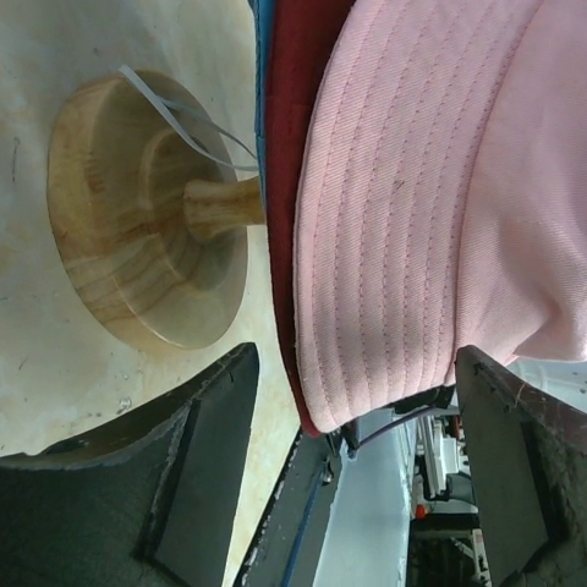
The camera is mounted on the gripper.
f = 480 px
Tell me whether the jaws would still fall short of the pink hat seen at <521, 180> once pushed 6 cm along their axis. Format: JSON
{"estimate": false}
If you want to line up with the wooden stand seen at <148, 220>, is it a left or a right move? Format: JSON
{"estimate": "left"}
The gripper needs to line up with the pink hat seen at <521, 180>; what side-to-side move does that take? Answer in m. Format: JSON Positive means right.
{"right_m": 0.05}
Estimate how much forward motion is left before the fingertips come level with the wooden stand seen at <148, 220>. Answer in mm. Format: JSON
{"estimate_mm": 91}
